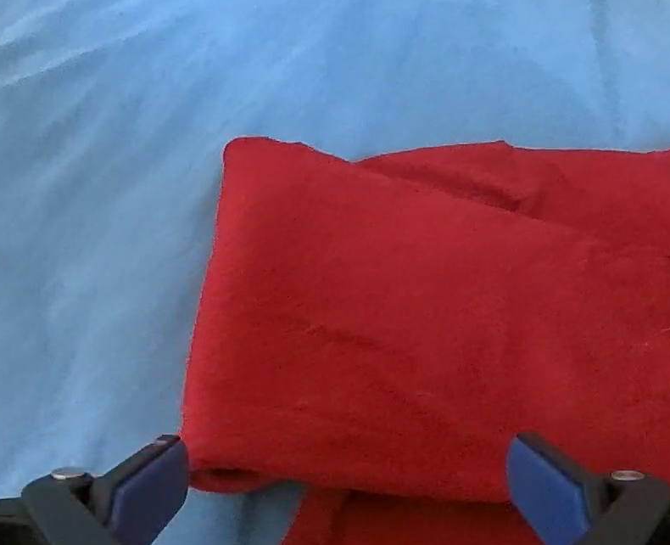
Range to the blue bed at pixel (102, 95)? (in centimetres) around 30.4 cm
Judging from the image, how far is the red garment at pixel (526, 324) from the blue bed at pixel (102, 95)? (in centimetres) around 23.7 cm
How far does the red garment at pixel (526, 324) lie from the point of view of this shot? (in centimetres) around 21.2 cm
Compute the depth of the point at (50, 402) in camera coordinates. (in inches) around 7.9 in
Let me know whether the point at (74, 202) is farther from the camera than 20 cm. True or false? true
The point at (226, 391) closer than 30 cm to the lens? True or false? true
